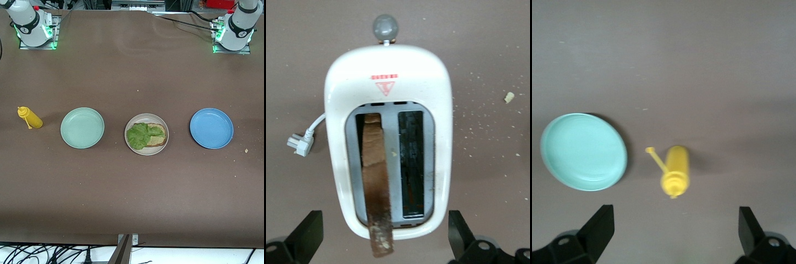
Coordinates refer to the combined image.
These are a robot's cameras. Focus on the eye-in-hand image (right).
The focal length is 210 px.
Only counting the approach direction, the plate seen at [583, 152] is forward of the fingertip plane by 35.9 cm.
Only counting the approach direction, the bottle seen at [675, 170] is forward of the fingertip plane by 22.4 cm.
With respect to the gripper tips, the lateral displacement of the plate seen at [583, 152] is 25.4 cm left.
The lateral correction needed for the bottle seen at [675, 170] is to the left.
